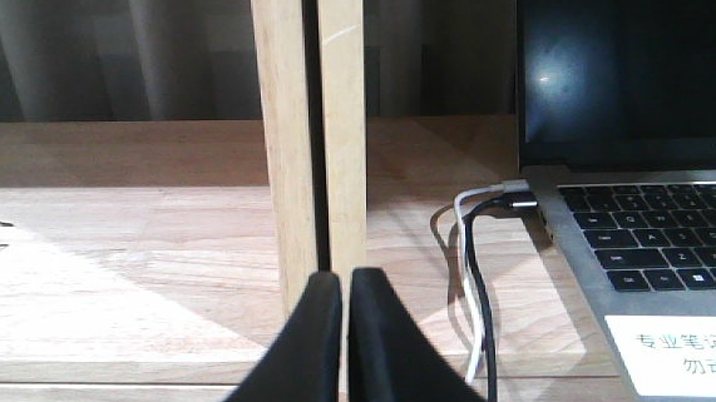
Q1. Tell me how much farther the gripper must advance to line up with the small white sticker seen at (676, 356). In cm, please. Round it.
A1. Projected onto the approach axis, the distance from the fingertips to the small white sticker seen at (676, 356) comes to 14 centimeters.

Q2. In the wrist view, how should the gripper be shifted to sit in line with the small white sticker seen at (676, 356)? In cm, please. Round it.
A2. Getting the TCP in line with the small white sticker seen at (676, 356) takes 16 centimeters to the right and 13 centimeters down.

